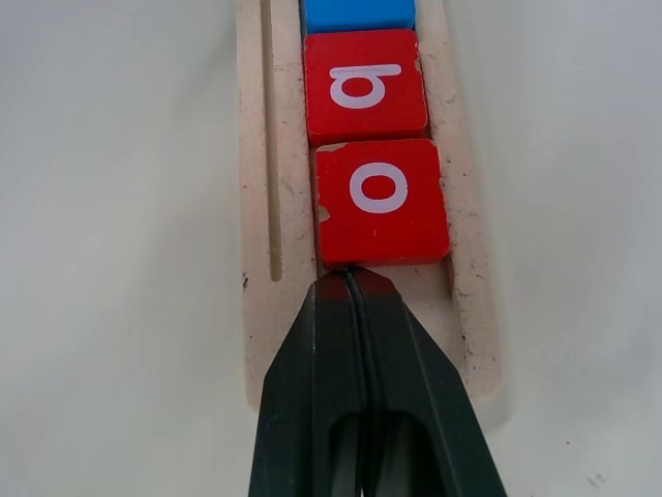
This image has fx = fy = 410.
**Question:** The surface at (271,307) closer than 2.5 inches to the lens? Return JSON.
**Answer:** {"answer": false}

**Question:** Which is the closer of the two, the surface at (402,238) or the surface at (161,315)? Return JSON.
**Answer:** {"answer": "surface at (402,238)"}

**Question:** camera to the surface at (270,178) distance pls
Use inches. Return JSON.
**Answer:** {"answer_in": 4.3}

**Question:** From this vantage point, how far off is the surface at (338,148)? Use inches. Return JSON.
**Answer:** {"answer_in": 4.0}

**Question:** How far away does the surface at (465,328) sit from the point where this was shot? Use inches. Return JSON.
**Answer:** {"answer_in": 3.7}

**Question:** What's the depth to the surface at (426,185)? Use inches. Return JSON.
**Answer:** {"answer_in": 3.9}

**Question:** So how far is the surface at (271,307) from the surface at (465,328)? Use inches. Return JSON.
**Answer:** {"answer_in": 1.8}

